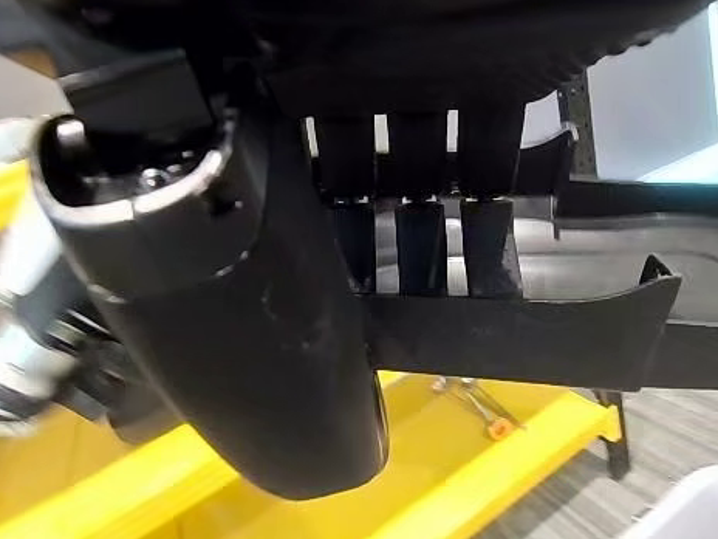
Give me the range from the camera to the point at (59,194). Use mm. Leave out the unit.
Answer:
57
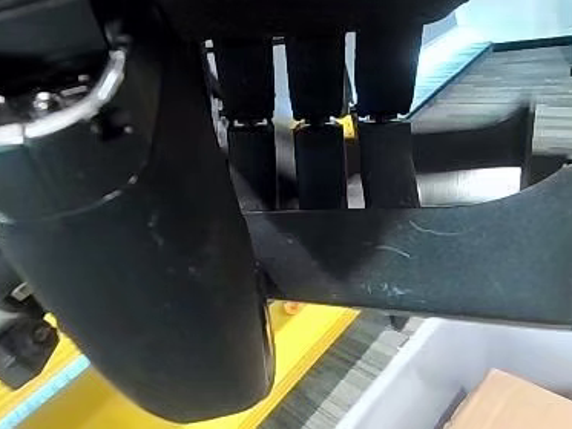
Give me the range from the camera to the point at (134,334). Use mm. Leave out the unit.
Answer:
72
